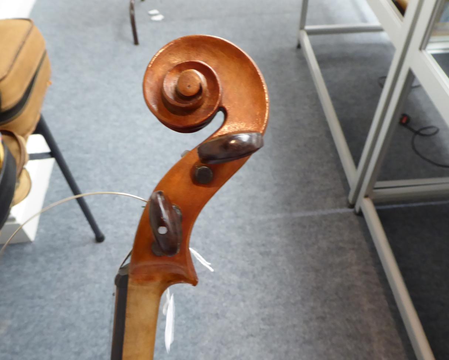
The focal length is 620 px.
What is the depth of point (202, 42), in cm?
26.5
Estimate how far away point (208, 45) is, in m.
0.27
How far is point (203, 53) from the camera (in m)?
0.27
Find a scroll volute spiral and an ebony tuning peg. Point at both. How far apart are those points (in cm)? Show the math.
Scroll volute spiral: pixel (189, 110), depth: about 26.0 cm
Ebony tuning peg: pixel (230, 147), depth: about 23.2 cm
Gap in the image plane: about 2.4 cm
Depth gap = 26.0 - 23.2 = 2.8 cm
Straight-line distance = sqrt(gap in the image plane^2 + depth gap^2) = sqrt(2.4^2 + 2.8^2) = 3.7 cm
